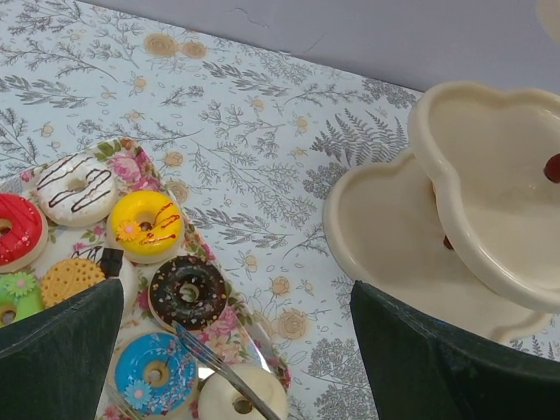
Would nudging the camera leftward bring the chocolate donut at column 183, row 274 closer to the middle of the view? yes
Sweeping your gaze up the frame from its lower edge, which would you notice first, the chocolate donut at column 183, row 274 or the blue donut at column 156, row 370? the blue donut
In a horizontally flipped copy of this photo, which side would the chocolate donut at column 183, row 274 be on compared with the white donut at column 76, row 190, left or right? left
In pixel coordinates with the origin at the top-left and y increasing downward, which has the smaller y value: the white donut at column 76, row 190 or the chocolate donut at column 183, row 274? the white donut
For the quickest grab of the blue donut at column 156, row 370, should the gripper parked at the right or left edge of the picture be used? left
